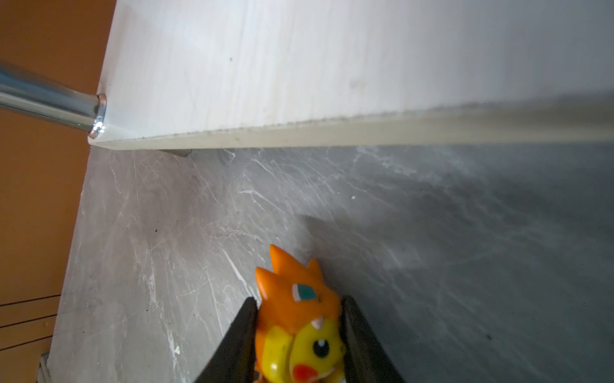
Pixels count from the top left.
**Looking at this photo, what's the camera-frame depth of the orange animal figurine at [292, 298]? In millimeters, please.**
79 millimeters

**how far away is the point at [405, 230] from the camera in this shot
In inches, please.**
3.7 inches

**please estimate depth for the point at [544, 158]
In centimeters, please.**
7.3 centimeters

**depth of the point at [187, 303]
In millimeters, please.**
173 millimeters

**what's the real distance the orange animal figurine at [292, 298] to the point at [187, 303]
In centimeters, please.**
13.8 centimeters

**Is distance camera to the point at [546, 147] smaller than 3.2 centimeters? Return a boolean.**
false

